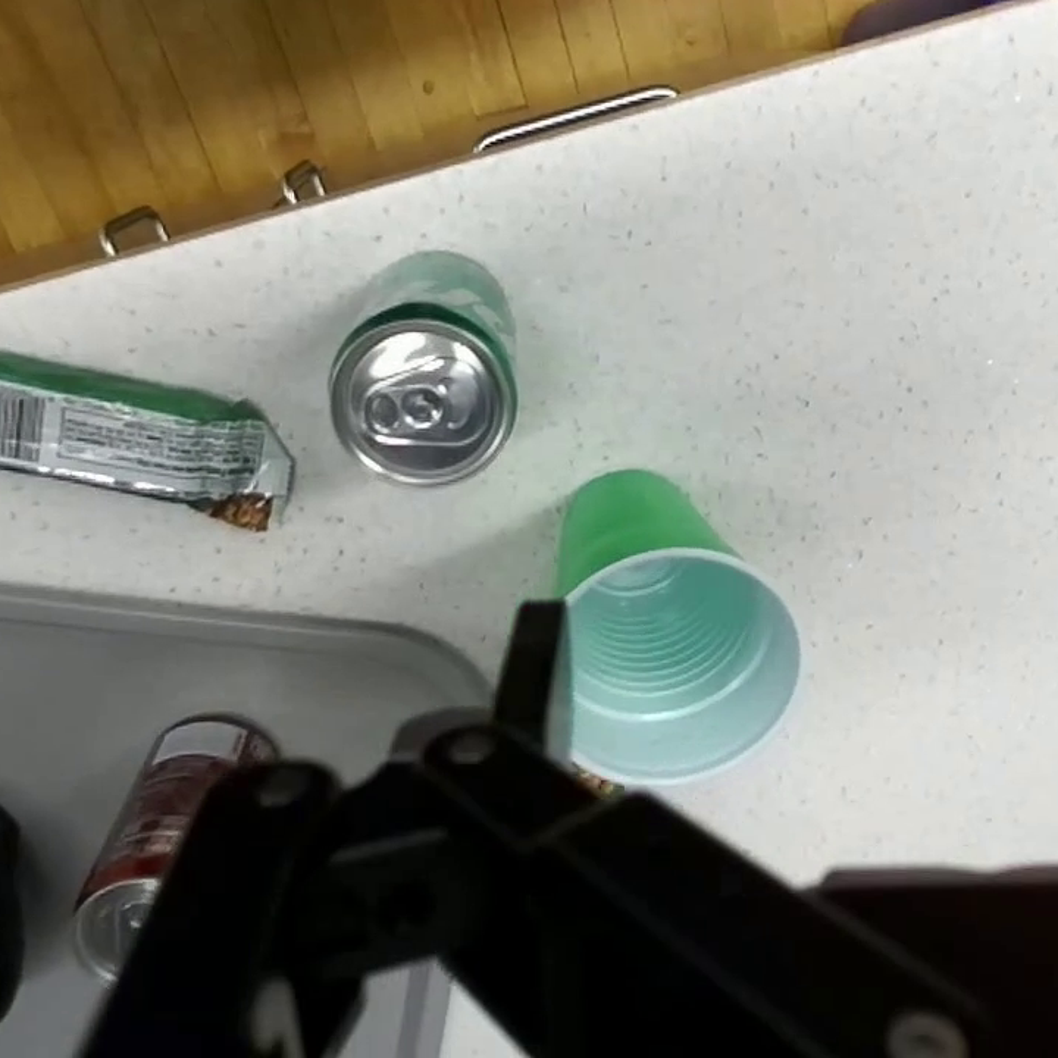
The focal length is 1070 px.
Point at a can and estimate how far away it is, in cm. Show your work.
Location: (213, 744)
Opposite edges: (74, 944), (238, 717)
Apparent size = √((238 − 74)² + (944 − 717)²) = 280 px
True size ≈ 10.6 cm
Distance = focal length × true size ÷ apparent size = 1070 × 10.6 ÷ 280 = 40.5 cm
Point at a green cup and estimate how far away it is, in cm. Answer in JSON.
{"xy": [684, 629], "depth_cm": 43.8}
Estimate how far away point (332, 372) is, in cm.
31.6
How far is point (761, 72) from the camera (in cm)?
40.3
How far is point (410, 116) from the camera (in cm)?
117.6
